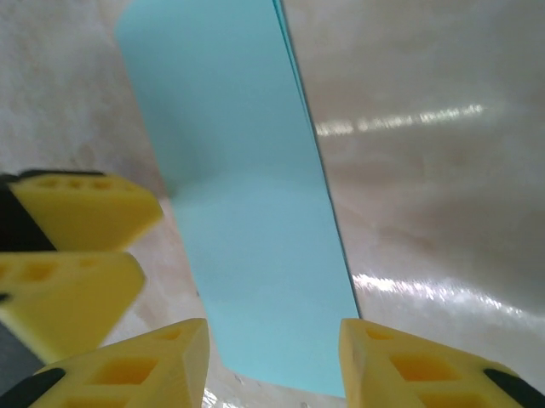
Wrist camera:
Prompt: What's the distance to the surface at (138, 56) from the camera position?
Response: around 0.166 meters

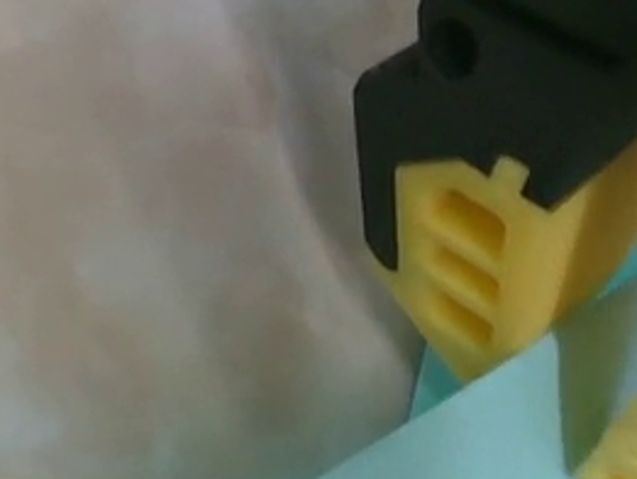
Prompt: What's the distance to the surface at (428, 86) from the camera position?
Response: around 0.114 meters

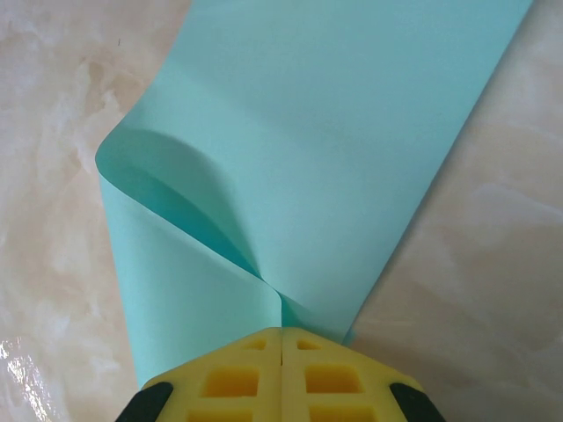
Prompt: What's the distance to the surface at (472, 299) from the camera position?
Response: around 0.078 meters

